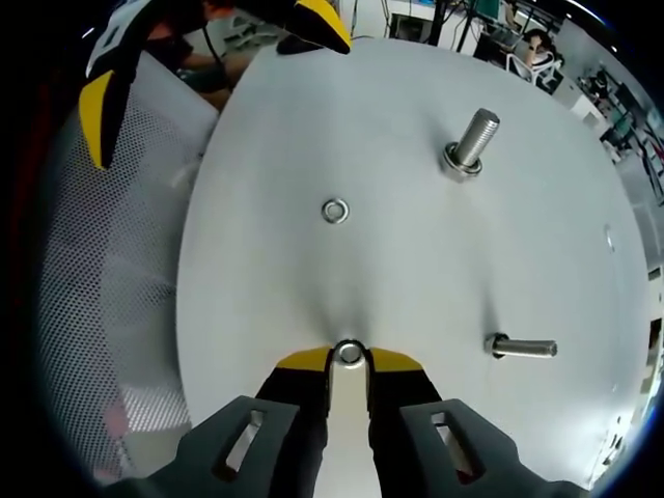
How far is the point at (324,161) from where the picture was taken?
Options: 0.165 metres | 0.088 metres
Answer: 0.165 metres
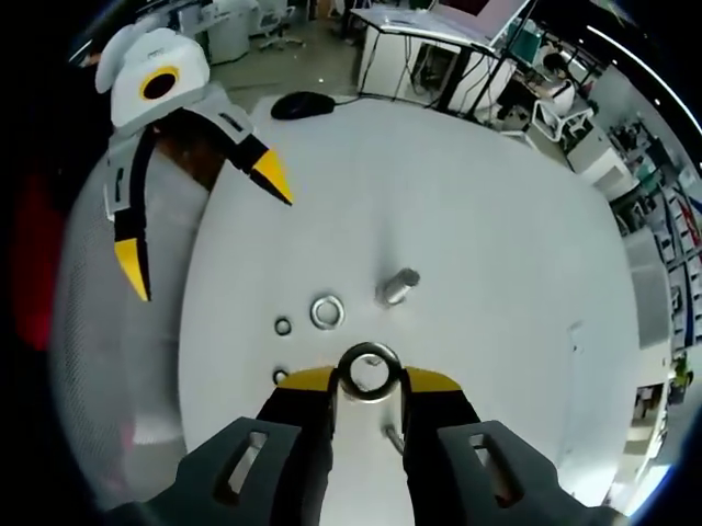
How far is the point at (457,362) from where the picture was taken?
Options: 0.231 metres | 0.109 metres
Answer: 0.231 metres
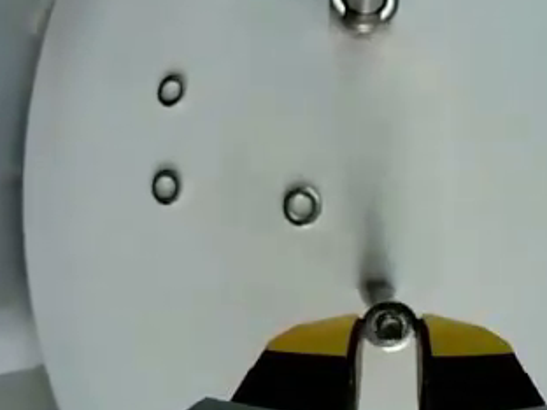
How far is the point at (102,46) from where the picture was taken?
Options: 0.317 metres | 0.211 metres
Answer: 0.211 metres
